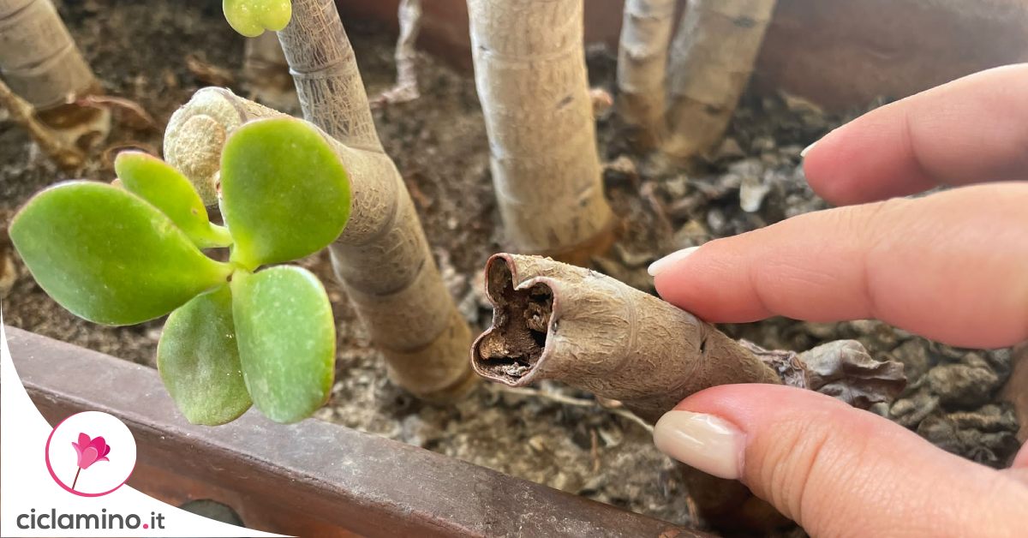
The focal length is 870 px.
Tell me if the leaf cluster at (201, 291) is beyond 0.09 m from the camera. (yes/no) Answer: yes
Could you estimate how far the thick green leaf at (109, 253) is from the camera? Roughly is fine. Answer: Looking through the camera, the thick green leaf at (109, 253) is about 0.15 m away.
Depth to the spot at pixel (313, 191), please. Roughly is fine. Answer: The camera sees the spot at pixel (313, 191) at a depth of 0.15 m.
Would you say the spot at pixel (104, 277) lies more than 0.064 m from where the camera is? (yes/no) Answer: yes
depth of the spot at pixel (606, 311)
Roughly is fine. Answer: The spot at pixel (606, 311) appears at a camera distance of 0.15 m.
